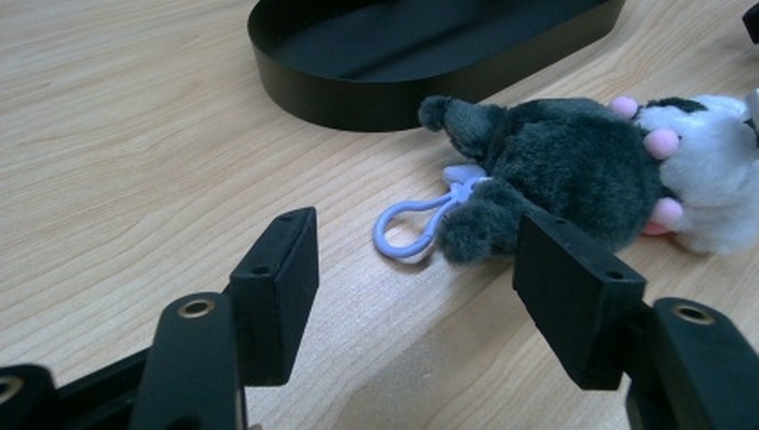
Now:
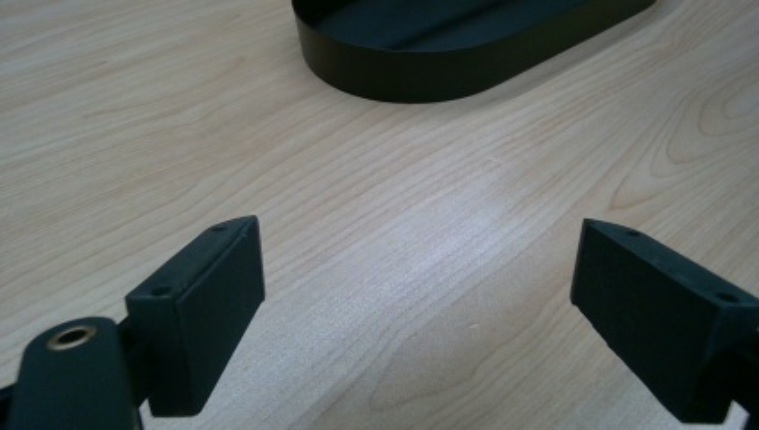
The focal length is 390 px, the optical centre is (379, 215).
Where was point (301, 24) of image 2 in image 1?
[257, 51]
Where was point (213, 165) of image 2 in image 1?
[160, 199]
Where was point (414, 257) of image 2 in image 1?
[367, 299]
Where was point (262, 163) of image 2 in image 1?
[212, 197]
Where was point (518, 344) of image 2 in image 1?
[472, 395]
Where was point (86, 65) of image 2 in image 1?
[27, 87]
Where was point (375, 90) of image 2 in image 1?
[332, 119]
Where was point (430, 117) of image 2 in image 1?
[389, 147]
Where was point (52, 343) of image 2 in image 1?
on the gripper
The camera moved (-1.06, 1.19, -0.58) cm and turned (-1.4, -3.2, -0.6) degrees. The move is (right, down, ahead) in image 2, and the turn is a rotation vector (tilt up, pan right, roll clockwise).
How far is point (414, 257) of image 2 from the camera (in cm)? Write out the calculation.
Match in image 1: (367, 299)
Lens distortion: small
With the camera's turn undone = (367, 299) rotated by (1.4, 3.2, 0.6) degrees = (388, 289)
Shift in y = 289 - 257 = 32 px
Pixels from centre = 289 - 215 = 74 px
Depth = (focal length × move down - pixels from centre × move ahead) / shift = (390 × 1.19 - 74 × (-0.58)) / 32 = (464.1 - (-42.92)) / 32 = 507.02 / 32 = 15.8 cm
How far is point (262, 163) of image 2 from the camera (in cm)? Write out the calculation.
Match in image 1: (212, 197)
Lens distortion: small
With the camera's turn undone = (212, 197) rotated by (1.4, 3.2, 0.6) degrees = (237, 186)
Shift in x = 237 - 262 = -25 px
Pixels from centre = 237 - 379 = -142 px
Depth = (focal length × move right - pixels from centre × move ahead) / shift = (390 × (-1.06) - (-142) × (-0.58)) / (-25) = (-413.4 - 82.36) / (-25) = -495.76 / (-25) = 19.8 cm
